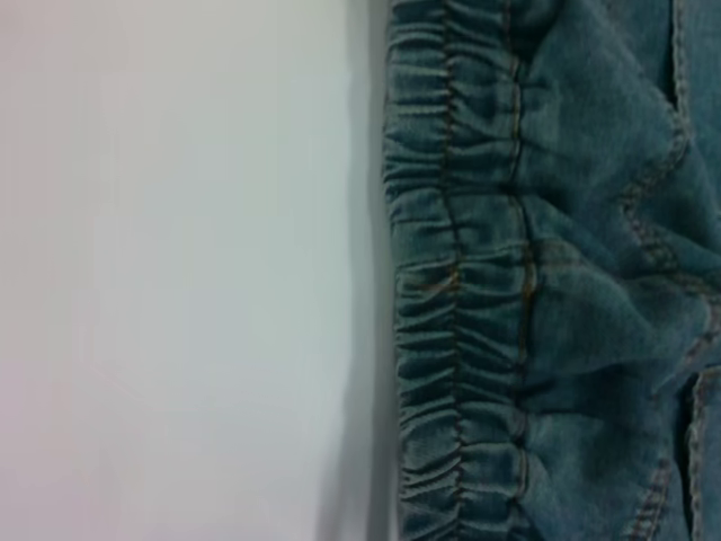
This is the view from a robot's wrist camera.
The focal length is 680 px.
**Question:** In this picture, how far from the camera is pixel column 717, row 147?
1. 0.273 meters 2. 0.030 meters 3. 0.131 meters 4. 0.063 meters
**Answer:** 1

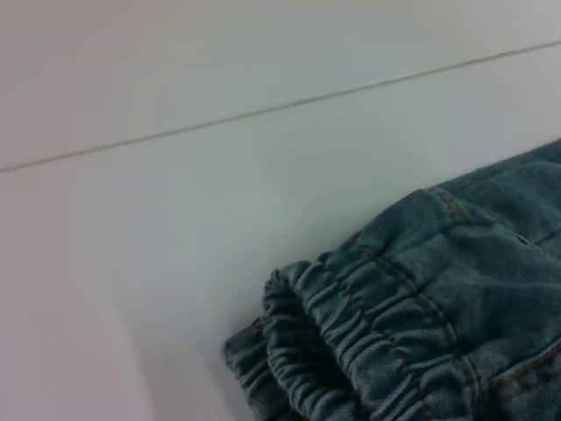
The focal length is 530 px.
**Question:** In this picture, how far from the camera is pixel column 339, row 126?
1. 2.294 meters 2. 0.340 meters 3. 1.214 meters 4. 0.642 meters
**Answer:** 2

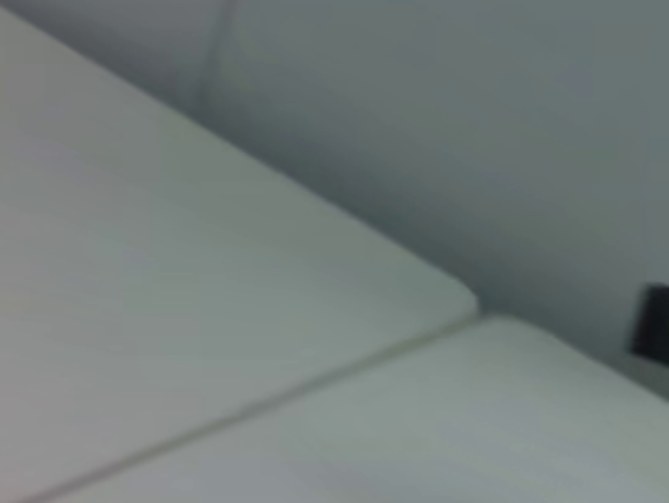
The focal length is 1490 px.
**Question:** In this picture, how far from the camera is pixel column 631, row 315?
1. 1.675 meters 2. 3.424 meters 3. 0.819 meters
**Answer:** 3

